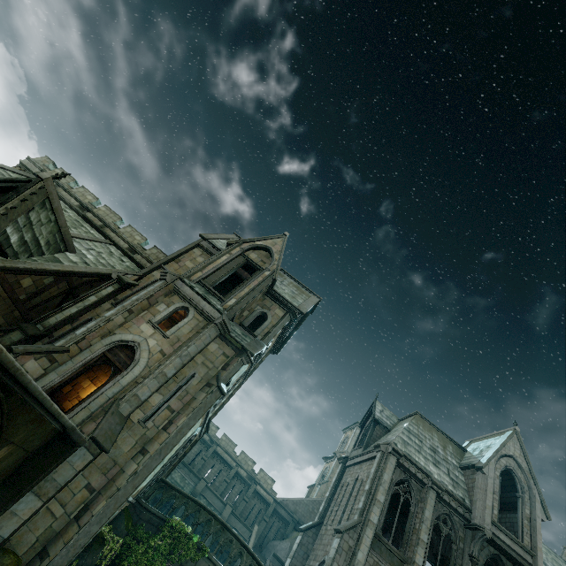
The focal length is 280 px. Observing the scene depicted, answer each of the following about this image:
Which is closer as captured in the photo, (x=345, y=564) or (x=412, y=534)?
(x=345, y=564)

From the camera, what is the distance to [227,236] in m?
24.8

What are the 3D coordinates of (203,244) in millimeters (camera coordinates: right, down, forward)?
(-6035, -2933, 21578)

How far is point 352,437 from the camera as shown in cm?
4431

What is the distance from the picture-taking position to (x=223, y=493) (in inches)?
1240

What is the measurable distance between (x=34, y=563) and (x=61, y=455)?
3406 mm

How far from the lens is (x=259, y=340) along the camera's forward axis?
1742cm

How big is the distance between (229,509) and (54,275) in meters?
27.2

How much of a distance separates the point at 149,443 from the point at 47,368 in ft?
17.5

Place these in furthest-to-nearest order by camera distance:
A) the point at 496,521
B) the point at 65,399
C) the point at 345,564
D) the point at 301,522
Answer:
the point at 301,522 → the point at 496,521 → the point at 65,399 → the point at 345,564

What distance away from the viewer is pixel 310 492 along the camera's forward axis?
136ft

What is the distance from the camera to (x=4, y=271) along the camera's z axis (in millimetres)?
12391

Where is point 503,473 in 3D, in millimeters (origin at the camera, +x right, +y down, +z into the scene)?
(18639, 16099, 23906)

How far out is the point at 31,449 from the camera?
822cm

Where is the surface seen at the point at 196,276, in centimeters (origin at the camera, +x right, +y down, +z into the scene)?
(-530, -41, 1741)

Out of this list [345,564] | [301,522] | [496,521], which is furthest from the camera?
[301,522]

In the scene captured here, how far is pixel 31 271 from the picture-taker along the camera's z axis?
1320cm

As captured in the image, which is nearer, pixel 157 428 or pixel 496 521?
pixel 157 428

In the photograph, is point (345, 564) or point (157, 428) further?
point (345, 564)

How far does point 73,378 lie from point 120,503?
17.6ft

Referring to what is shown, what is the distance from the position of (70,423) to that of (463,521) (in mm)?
25165

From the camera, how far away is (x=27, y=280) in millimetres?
13617

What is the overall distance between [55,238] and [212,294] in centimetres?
879
